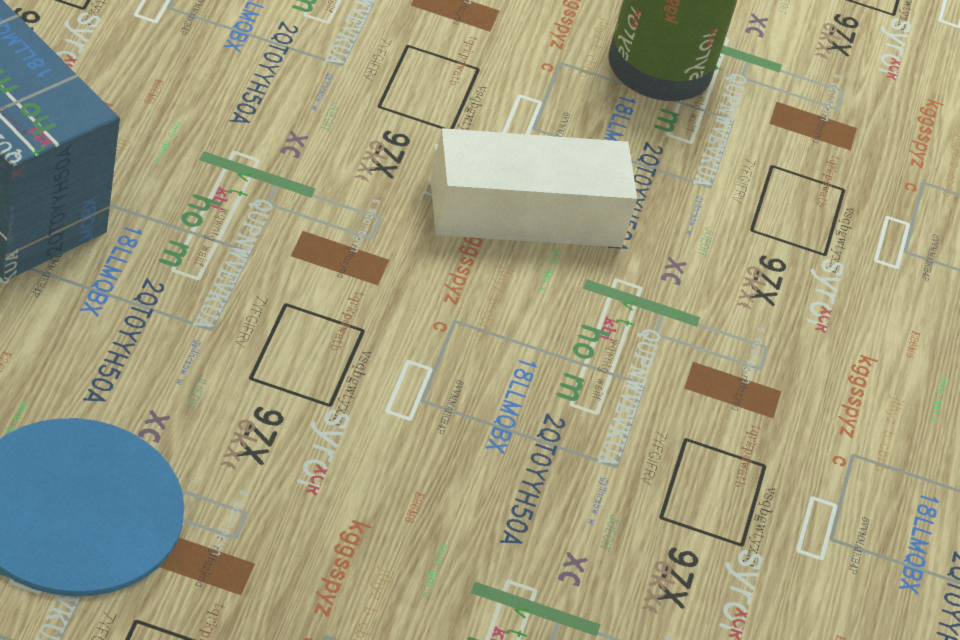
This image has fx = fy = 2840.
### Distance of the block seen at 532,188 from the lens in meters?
1.40

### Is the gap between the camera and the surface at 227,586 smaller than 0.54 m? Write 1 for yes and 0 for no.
0

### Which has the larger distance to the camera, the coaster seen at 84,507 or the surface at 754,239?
surface at 754,239

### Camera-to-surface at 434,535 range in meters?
1.29

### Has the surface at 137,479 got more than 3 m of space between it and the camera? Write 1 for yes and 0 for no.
0

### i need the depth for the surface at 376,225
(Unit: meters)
1.42

